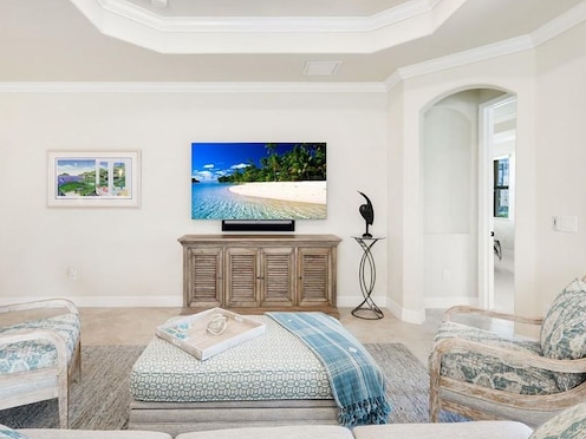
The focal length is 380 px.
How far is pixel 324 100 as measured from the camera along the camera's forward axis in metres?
4.43

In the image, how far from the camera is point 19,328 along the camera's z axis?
6.96ft

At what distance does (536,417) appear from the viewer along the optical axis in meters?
1.77

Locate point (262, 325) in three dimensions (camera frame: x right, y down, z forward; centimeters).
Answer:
(-18, 63, 222)

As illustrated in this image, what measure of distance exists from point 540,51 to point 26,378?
430cm

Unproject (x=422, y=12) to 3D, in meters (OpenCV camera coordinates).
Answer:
(1.06, -1.71, 3.22)

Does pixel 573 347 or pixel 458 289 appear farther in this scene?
pixel 458 289

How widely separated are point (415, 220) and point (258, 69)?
225 cm

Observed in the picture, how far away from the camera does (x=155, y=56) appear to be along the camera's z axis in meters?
3.44

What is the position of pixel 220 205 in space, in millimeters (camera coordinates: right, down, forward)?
(-845, -157, 4278)

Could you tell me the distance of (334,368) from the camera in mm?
1855

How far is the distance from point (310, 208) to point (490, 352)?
9.06 feet

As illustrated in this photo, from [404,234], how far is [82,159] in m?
3.68

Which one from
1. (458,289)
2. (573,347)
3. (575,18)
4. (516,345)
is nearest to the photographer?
(573,347)

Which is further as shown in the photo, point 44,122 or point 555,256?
point 44,122

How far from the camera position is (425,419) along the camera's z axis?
2174 mm

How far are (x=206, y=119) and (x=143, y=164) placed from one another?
893 mm

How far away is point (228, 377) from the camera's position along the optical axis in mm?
1792

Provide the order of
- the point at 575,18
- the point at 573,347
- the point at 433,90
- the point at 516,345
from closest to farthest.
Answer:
the point at 573,347, the point at 516,345, the point at 575,18, the point at 433,90

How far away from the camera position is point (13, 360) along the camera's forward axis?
1814 mm

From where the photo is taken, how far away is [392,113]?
432cm

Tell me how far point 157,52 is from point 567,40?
3321 millimetres
